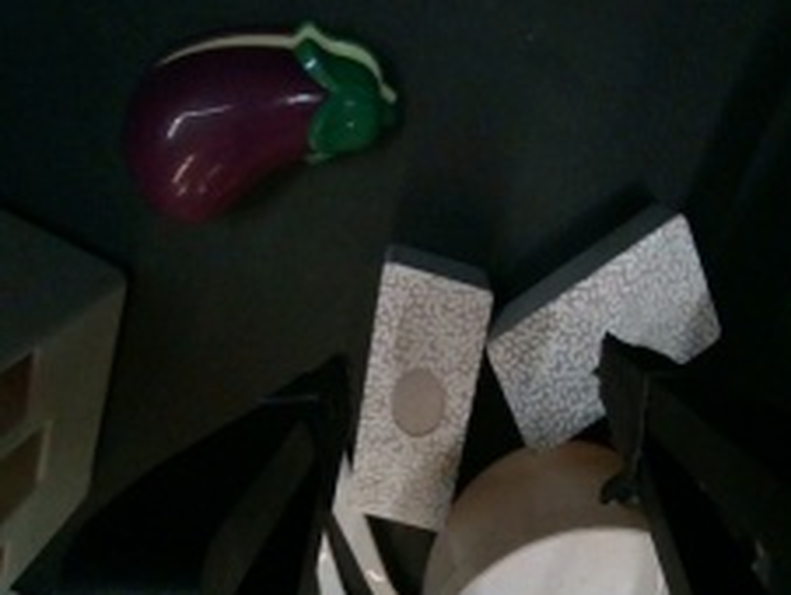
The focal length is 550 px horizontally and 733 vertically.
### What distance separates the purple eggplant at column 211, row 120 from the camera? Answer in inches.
about 6.0 in

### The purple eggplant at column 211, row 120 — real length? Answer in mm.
about 74 mm

